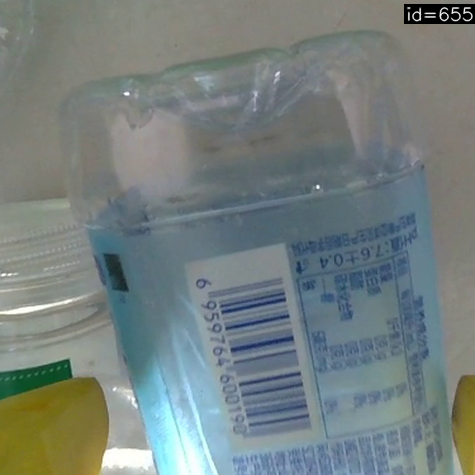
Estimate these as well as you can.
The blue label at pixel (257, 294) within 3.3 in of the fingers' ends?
yes

